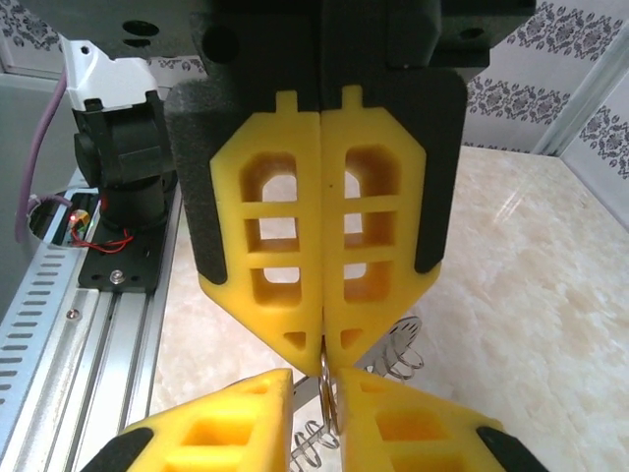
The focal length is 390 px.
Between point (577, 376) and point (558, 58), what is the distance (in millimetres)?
574

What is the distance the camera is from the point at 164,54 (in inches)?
3.52

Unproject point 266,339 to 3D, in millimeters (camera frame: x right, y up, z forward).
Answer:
(-11, -23, 89)

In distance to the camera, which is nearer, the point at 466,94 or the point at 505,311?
the point at 466,94

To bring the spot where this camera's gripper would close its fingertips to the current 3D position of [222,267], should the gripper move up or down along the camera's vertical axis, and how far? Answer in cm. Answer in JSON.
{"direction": "up", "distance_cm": 2.9}

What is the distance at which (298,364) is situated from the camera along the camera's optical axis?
0.302 feet

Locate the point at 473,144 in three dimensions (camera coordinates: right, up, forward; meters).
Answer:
(0.333, 0.202, 0.809)

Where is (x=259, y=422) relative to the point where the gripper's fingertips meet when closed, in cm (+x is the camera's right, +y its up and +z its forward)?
(-1.0, 0.4, -2.7)

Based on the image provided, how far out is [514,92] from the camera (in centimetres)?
73.4

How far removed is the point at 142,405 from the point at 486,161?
2.154ft

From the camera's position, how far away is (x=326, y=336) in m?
0.090

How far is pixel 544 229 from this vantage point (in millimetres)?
590

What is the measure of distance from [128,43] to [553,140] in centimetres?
92.3

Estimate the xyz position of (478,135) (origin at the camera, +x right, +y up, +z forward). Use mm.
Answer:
(338, 217, 795)

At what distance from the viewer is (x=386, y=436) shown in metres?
0.072

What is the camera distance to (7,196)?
41.9cm

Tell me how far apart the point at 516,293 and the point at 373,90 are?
48.6 cm

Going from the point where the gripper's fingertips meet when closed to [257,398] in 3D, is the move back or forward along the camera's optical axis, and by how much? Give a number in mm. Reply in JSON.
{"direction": "back", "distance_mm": 20}

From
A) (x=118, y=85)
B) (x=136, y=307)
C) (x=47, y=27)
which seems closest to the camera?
(x=118, y=85)

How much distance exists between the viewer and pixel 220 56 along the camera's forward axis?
7.0cm

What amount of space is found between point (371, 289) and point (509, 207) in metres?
0.600

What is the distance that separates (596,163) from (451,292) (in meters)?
0.519

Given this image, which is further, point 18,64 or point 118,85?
point 18,64

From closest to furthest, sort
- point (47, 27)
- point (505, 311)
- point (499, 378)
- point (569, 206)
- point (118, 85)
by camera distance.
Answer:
point (118, 85)
point (499, 378)
point (505, 311)
point (47, 27)
point (569, 206)

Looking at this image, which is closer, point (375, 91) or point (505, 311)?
point (375, 91)

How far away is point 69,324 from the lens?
337 millimetres

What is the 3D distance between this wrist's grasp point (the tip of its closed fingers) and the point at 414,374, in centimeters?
31.2
